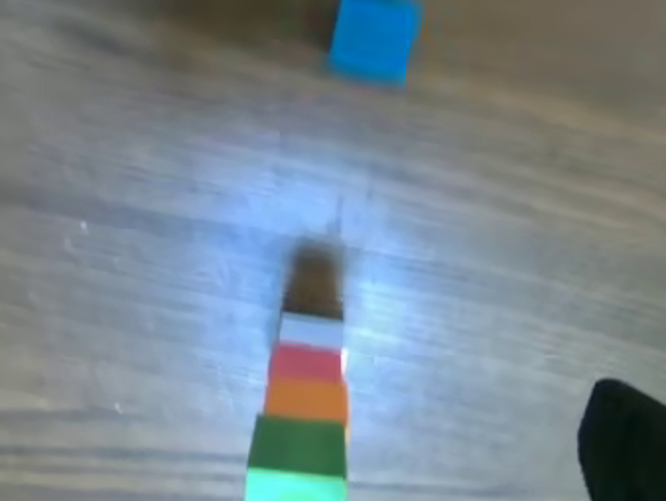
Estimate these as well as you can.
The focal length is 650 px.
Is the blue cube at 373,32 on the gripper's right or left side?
Right

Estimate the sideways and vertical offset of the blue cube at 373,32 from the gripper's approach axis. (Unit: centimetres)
Right by 2.9 centimetres, then up by 2.5 centimetres

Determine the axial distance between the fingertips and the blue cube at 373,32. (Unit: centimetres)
14.2 centimetres

